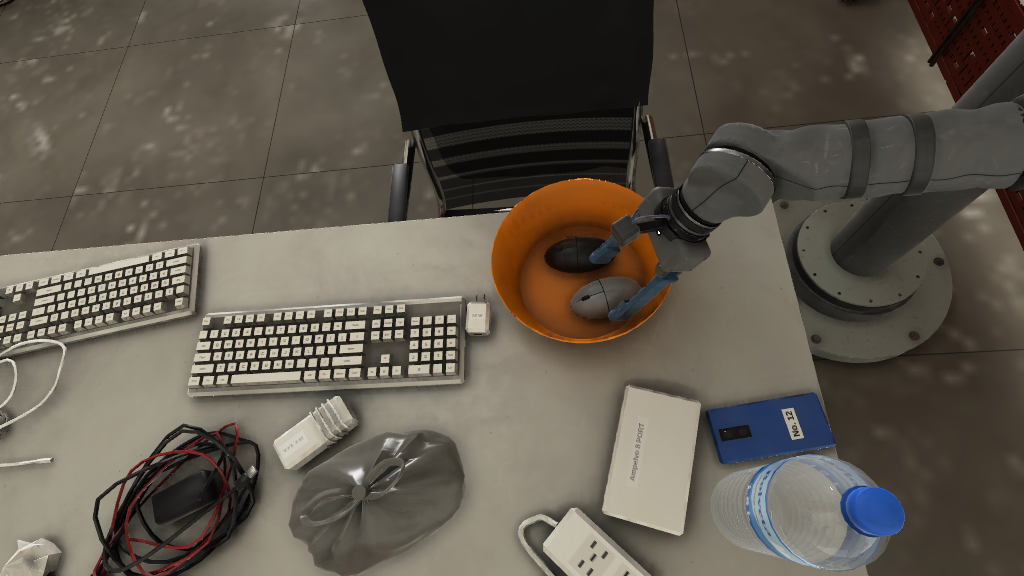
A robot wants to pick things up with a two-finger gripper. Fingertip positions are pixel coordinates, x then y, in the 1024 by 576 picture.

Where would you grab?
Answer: [[310, 408], [329, 459]]

